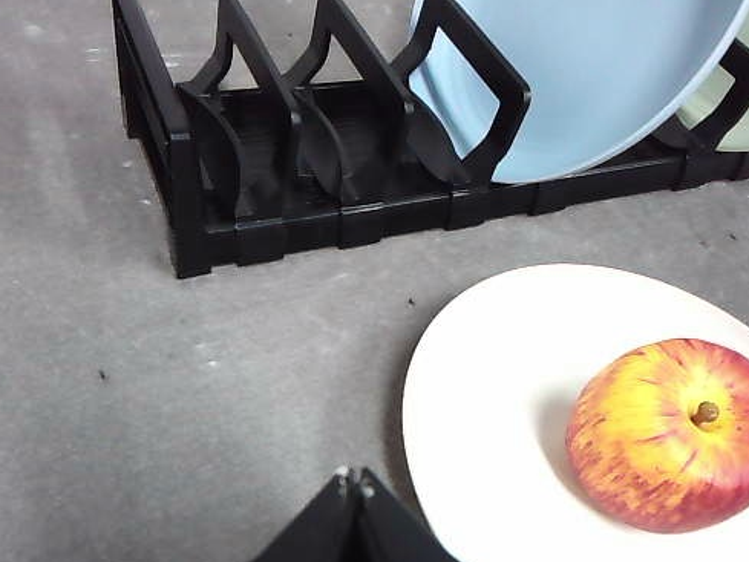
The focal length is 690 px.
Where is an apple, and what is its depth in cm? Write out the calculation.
Location: (680, 434)
Opposite edges: (624, 356), (730, 515)
Apparent size = √((730 - 624)² + (515 - 356)²) = 191 px
True size ≈ 6.5 cm
Depth = focal length · true size / apparent size = 690 · 6.5 / 191 = 23.5 cm
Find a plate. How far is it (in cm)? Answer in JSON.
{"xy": [512, 428], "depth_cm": 30.2}
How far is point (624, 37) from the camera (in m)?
0.350
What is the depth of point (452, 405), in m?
0.302
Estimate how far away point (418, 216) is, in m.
0.364
